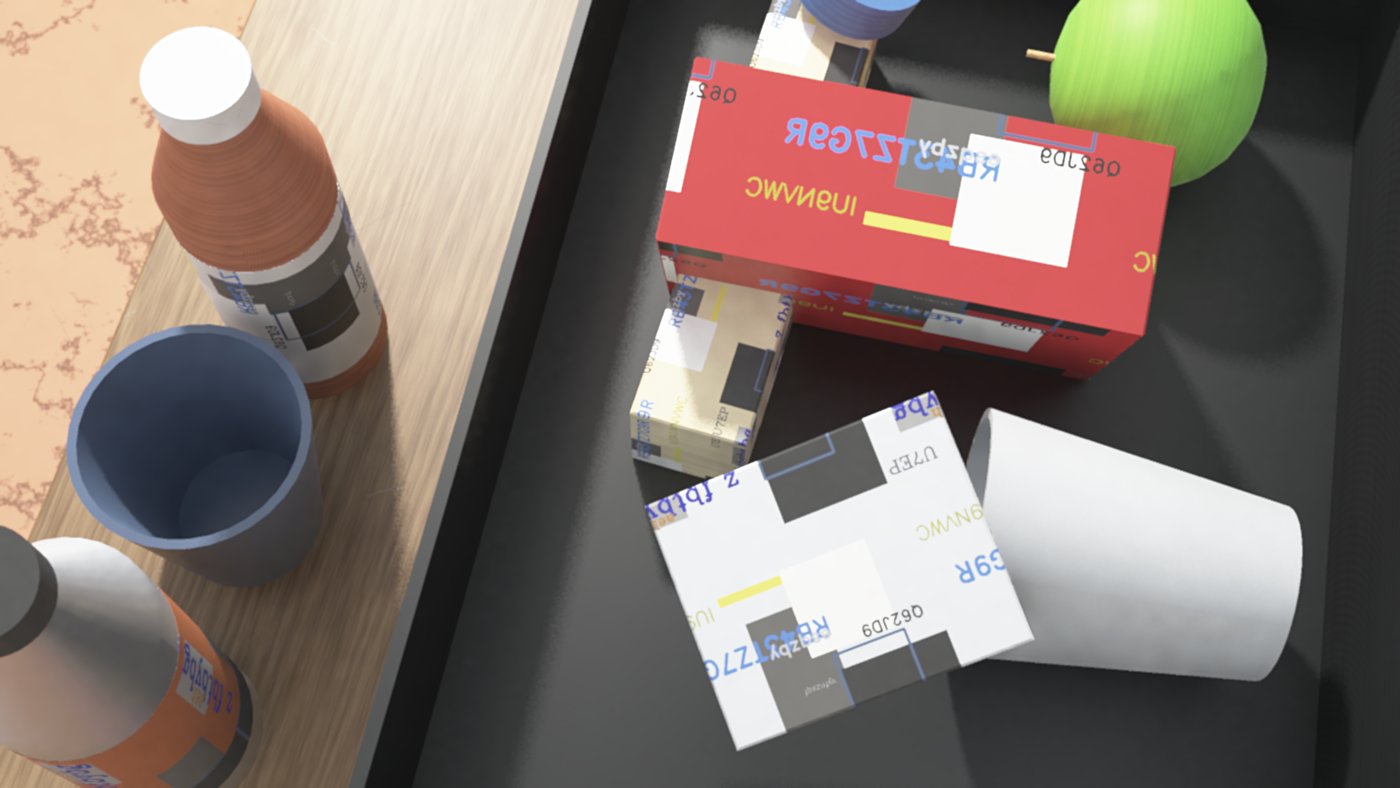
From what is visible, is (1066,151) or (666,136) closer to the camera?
(1066,151)

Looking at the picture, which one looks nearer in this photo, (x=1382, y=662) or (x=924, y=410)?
(x=924, y=410)

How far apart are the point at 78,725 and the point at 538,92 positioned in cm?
32.0

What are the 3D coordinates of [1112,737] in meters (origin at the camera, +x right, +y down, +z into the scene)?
(0.138, 0.115, 0.548)

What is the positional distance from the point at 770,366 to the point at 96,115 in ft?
3.275

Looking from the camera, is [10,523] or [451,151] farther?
[10,523]

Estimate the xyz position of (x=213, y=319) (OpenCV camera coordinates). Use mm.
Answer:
(-180, -28, 606)

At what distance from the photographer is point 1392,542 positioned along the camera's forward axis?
0.517 metres

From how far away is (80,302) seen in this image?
1302 millimetres

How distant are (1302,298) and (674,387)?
9.68 inches

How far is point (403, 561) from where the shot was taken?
57.1 cm

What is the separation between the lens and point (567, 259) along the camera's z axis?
61.5 centimetres

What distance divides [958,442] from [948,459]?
12.4 cm

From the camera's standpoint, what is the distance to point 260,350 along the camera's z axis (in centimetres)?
51.7

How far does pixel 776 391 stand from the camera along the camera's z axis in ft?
1.954

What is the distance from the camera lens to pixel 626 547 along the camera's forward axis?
571mm

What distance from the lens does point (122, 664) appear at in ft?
1.388
